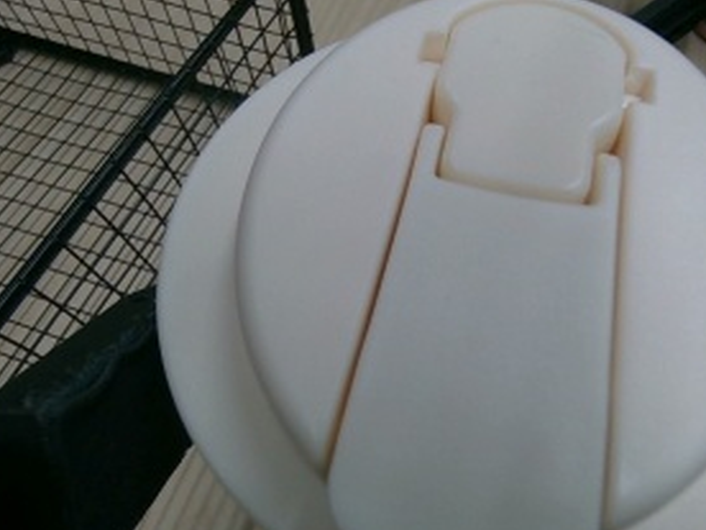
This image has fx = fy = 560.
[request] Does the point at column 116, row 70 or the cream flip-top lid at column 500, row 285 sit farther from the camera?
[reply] The point at column 116, row 70.
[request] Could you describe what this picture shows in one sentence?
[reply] A close-up, slightly blurry view shows a round cream-white lid with a hinged flap, next to a black wire mesh object and a dark item on a pale lined surface.
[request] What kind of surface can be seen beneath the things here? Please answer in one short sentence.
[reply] The surface is a pale one with fine lines, a bit like light wood grain.
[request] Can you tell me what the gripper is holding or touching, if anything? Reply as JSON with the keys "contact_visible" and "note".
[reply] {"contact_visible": false, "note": "No gripper contact can be clearly made out in this view."}
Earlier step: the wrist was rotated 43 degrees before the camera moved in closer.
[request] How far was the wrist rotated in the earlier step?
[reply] 43 degrees
